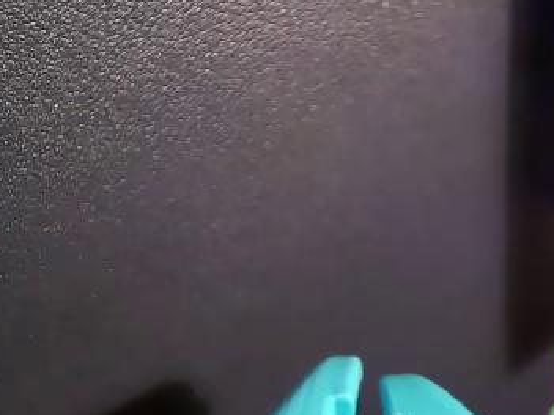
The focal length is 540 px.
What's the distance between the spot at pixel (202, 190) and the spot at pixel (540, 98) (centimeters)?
Just about 9.3 cm.
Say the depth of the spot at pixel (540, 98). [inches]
The depth is 5.5 in.
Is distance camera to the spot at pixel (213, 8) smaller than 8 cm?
no
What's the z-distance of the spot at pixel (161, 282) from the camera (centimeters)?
Close to 11.3 cm.
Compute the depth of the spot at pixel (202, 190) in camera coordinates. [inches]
The camera is 4.3 in from the spot at pixel (202, 190).
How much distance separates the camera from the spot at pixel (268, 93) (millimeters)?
About 109 mm.
